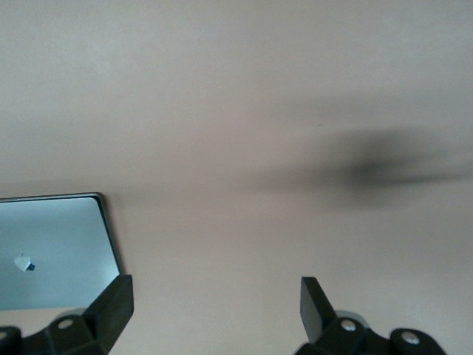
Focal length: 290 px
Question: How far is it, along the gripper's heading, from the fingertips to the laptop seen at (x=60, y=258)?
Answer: 0.29 m.

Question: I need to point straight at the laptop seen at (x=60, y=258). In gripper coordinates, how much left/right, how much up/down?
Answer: Left by 0.28 m / down by 0.11 m.

